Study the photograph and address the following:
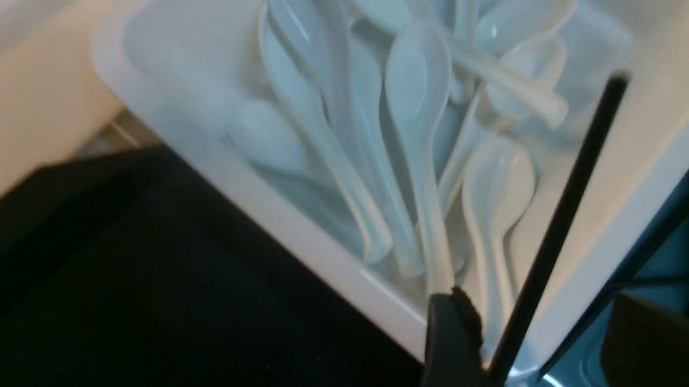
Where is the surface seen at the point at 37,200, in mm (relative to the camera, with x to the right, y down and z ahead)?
(-165, -1, 255)

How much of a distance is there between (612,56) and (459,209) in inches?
6.13

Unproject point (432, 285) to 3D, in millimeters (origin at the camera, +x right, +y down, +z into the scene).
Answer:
(40, 43, 254)

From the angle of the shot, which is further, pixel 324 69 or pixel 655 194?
pixel 324 69

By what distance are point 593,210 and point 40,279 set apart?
0.279 meters

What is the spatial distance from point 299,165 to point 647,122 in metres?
0.187

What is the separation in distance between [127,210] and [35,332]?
0.076 meters

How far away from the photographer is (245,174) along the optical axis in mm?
208

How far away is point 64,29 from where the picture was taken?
303 millimetres

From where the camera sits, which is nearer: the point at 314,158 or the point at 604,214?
the point at 604,214

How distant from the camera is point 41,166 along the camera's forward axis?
0.263 metres

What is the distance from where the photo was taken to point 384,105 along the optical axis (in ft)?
0.926

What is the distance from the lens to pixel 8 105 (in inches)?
11.23

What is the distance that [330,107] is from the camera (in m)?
0.273

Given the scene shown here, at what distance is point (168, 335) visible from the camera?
0.260m

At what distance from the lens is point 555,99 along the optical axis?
28.9 cm

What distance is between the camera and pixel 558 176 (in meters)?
0.284

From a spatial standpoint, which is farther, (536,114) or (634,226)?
(536,114)

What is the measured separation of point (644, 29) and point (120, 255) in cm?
34.6

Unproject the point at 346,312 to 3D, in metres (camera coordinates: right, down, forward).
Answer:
(-0.005, 0.061, 0.273)

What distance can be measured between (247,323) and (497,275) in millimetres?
134
